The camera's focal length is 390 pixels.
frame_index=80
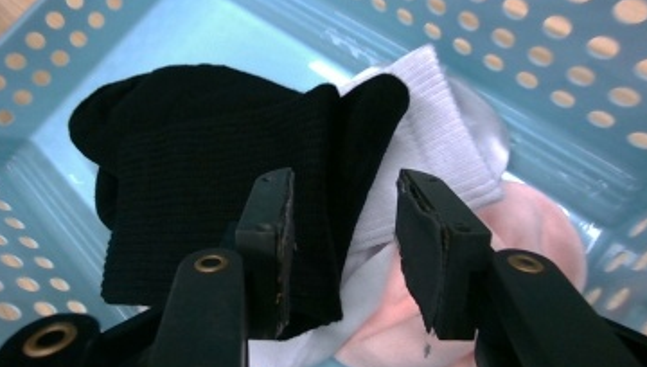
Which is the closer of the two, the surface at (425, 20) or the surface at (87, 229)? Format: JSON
{"estimate": "surface at (425, 20)"}
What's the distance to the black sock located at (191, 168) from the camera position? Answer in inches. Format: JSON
{"estimate_in": 6.2}
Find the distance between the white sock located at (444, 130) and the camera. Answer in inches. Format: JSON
{"estimate_in": 5.9}
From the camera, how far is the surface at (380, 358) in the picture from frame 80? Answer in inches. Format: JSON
{"estimate_in": 5.7}
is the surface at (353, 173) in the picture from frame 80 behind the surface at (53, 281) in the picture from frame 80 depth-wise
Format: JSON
{"estimate": false}
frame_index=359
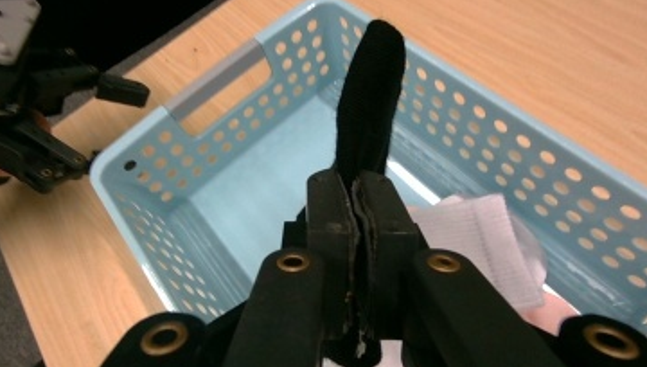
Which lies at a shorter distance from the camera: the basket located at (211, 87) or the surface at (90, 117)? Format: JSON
{"estimate": "basket located at (211, 87)"}
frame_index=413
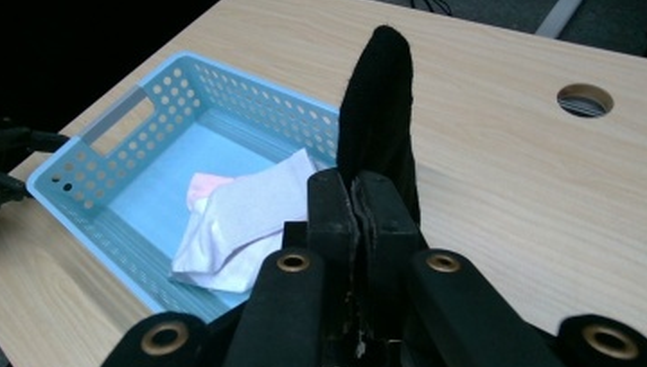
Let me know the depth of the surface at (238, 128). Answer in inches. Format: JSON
{"estimate_in": 17.8}
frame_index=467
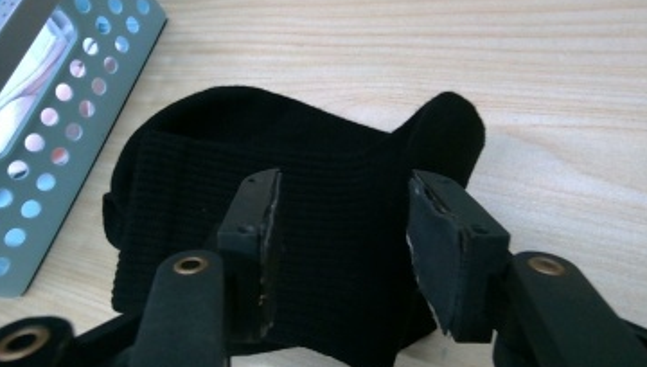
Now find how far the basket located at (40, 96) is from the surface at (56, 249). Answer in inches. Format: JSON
{"estimate_in": 3.2}
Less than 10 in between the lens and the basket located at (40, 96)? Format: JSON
{"estimate": true}
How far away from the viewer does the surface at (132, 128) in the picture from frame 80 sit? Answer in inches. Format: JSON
{"estimate_in": 6.8}
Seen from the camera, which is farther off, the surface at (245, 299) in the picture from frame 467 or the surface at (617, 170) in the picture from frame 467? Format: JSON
{"estimate": "surface at (617, 170) in the picture from frame 467"}
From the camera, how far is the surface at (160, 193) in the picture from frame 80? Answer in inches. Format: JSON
{"estimate_in": 6.2}
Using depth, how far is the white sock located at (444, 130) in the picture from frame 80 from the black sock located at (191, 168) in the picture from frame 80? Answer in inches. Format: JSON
{"estimate_in": 4.0}
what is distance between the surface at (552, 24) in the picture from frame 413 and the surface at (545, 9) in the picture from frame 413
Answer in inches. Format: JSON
{"estimate_in": 6.0}
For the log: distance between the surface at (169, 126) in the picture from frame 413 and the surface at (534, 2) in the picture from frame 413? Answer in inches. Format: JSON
{"estimate_in": 59.3}
